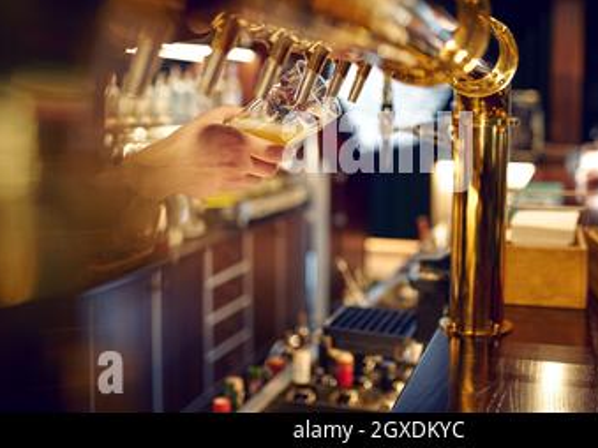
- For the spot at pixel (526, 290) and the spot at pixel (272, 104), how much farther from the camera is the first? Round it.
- 0.2 m
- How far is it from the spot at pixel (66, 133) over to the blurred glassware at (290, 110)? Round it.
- 0.3 m
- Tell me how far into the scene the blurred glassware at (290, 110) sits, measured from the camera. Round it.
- 1.5 m
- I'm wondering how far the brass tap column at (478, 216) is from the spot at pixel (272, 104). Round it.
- 0.3 m
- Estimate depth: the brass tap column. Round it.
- 1.5 m
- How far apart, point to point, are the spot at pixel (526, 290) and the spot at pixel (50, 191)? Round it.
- 0.7 m
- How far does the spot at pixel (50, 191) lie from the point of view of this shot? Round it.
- 1.5 m
